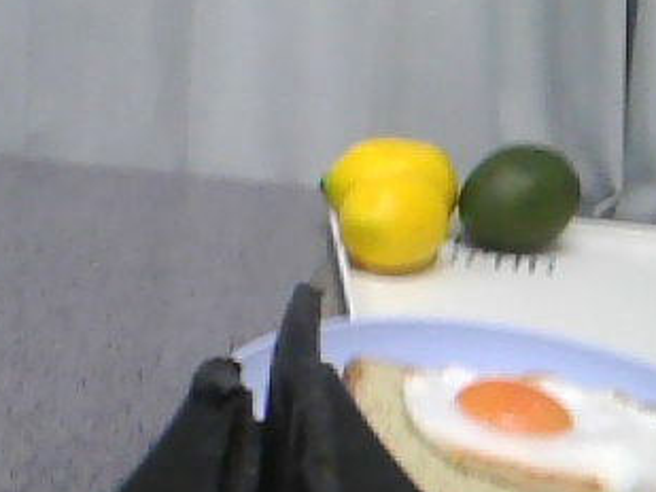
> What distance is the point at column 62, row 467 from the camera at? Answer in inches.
14.5 inches
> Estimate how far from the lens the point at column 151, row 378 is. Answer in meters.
0.445 meters
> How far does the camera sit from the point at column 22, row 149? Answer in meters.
0.782 meters
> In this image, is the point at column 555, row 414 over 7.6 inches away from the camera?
Yes
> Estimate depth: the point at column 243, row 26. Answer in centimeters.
76.8 centimeters
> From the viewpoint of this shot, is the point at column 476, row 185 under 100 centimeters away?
Yes
